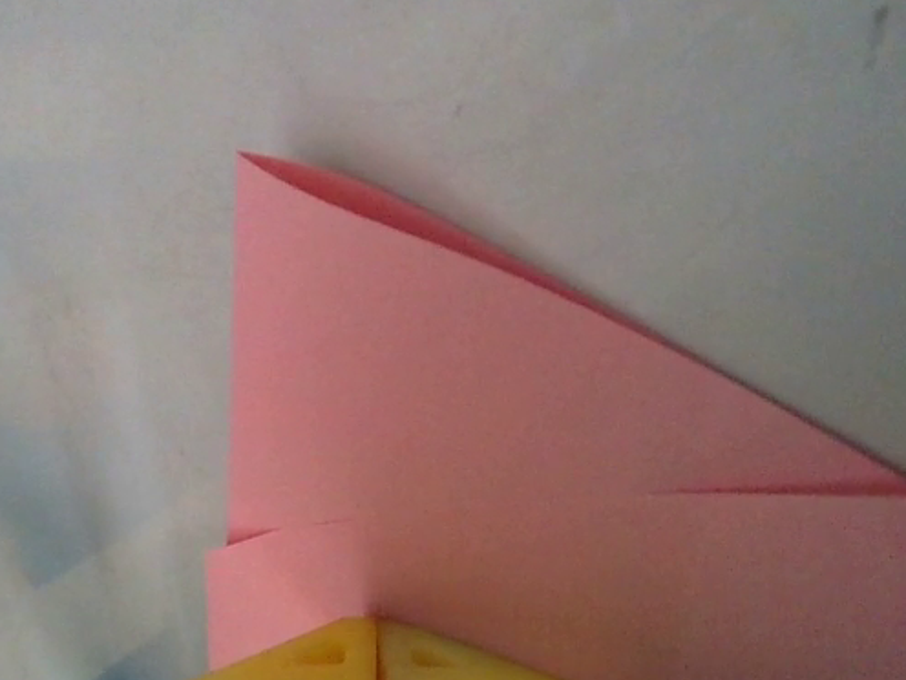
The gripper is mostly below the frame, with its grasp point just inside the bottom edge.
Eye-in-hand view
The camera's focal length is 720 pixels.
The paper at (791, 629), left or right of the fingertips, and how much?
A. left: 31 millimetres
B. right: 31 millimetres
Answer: B
